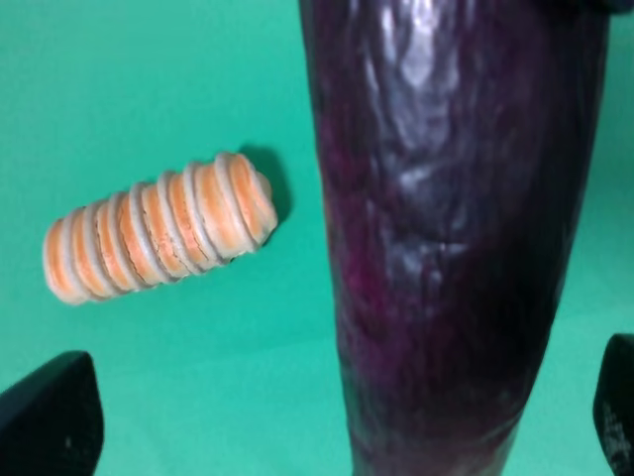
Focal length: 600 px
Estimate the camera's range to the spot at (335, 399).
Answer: 13.6in
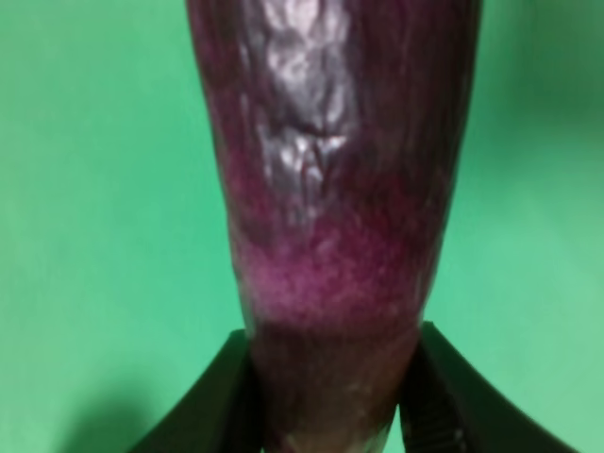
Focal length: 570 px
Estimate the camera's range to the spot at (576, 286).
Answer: 12.1in
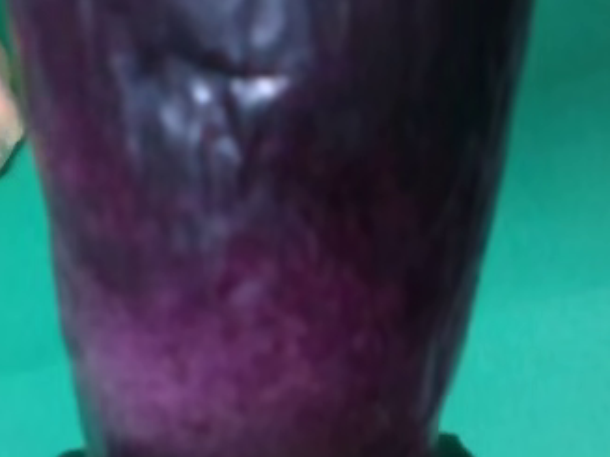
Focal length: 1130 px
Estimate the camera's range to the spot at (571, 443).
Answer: 12.7in
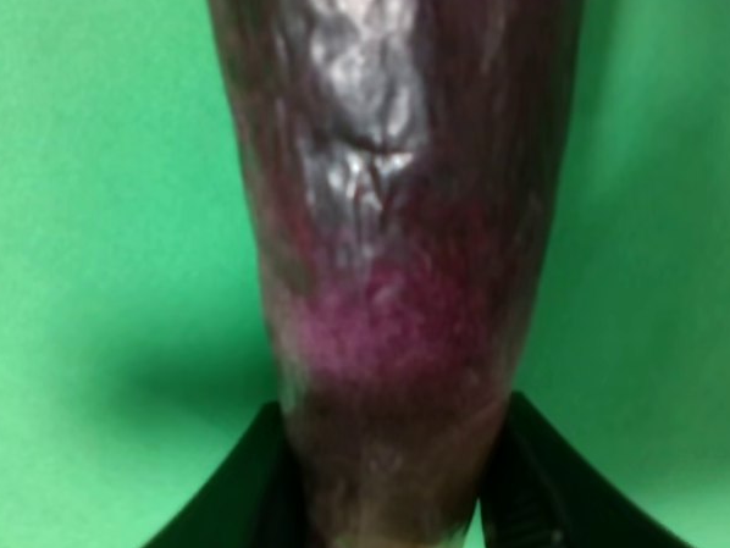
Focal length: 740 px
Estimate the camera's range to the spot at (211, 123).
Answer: 4.6in
